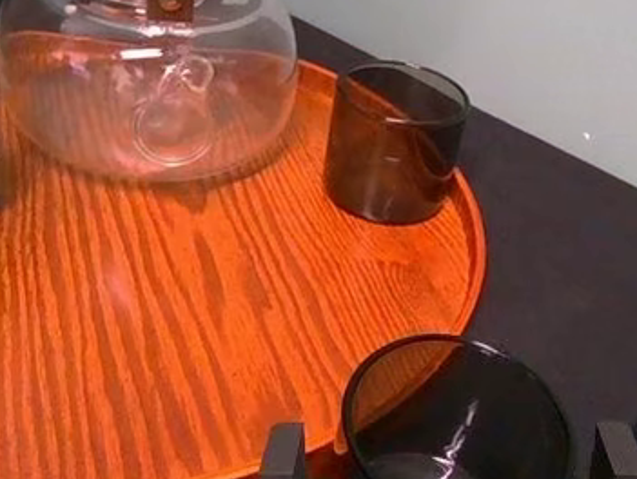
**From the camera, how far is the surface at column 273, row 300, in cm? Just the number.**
30.4

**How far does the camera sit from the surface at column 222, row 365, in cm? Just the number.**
27.3

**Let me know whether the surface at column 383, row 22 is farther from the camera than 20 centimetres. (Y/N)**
Y

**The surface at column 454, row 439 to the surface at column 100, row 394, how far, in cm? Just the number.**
12.1

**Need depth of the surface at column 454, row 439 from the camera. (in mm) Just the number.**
238

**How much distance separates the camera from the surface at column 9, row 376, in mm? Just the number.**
259

